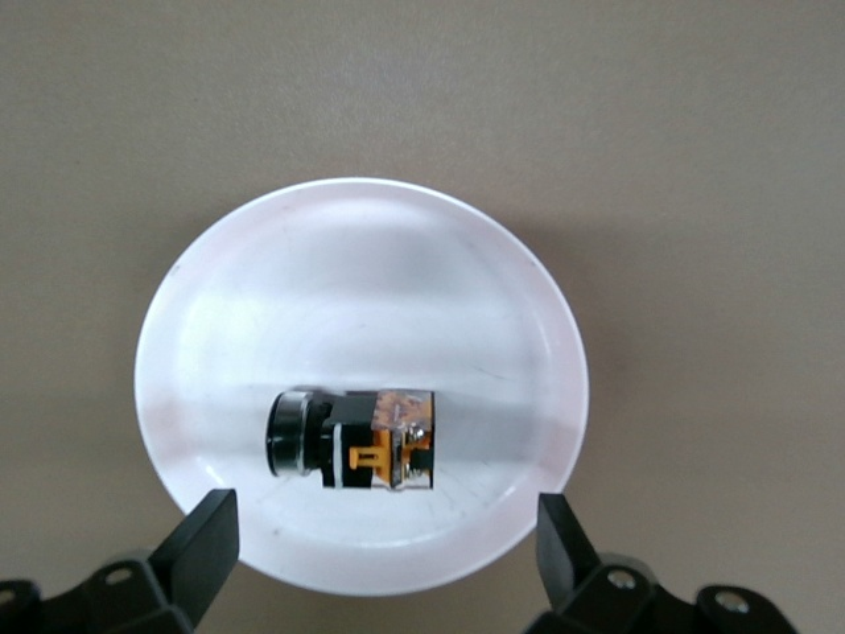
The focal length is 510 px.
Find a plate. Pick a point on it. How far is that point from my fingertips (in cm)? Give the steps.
Where the fingertips would meet: at (392, 505), depth ≈ 16.4 cm
Plate: at (436, 278), depth ≈ 21.1 cm
Forward = object depth - fingertip depth = 21.1 - 16.4 = 4.7 cm
Right of the fingertips ≈ 1.5 cm
Down from the fingertips ≈ -7.7 cm
Total distance = √(forward² + right² + down²) = √(4.7² + 1.5² + (-7.7)²) = 9.1 cm
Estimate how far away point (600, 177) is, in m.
0.20
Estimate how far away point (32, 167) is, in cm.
19.8
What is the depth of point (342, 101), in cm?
19.5
